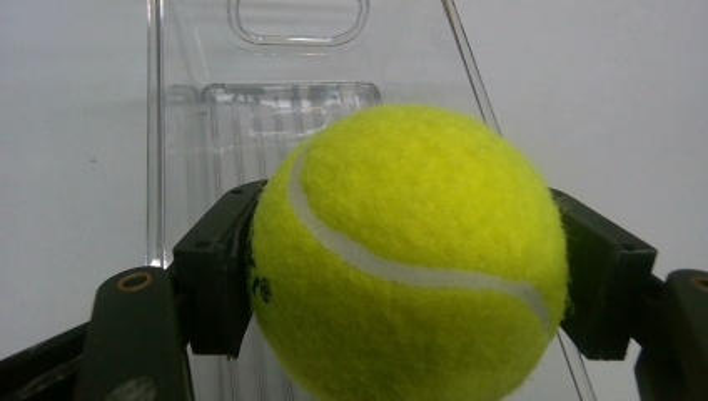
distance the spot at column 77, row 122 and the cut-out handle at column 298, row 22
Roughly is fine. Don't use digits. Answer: twelve centimetres
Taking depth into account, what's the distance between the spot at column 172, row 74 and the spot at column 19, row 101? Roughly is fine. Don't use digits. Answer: seven centimetres
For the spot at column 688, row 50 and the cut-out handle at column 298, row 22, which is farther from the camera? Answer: the spot at column 688, row 50
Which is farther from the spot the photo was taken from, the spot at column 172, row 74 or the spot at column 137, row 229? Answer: the spot at column 172, row 74
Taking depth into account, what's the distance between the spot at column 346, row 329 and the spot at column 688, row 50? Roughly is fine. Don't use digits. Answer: thirty-seven centimetres
